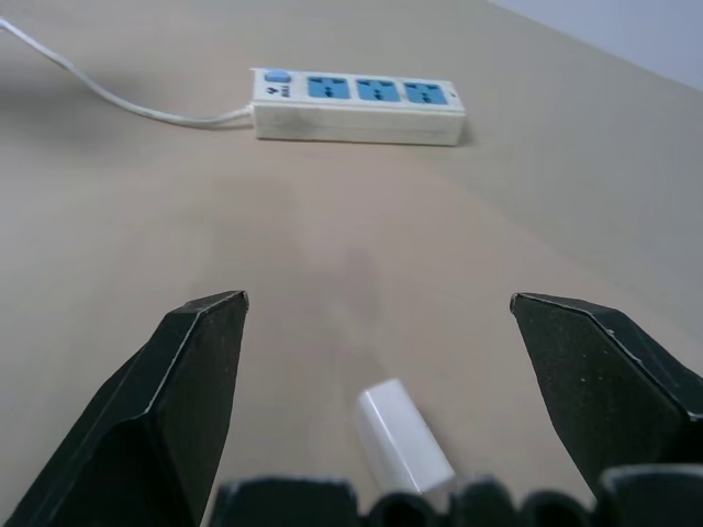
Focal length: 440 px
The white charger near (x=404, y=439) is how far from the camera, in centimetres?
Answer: 18.2cm
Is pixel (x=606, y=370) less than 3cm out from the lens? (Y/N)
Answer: N
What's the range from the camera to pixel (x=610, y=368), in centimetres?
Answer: 6.9cm
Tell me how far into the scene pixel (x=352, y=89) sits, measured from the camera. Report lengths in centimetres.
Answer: 35.8cm
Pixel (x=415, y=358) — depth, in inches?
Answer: 9.4in
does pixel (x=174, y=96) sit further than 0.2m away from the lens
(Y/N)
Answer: Y
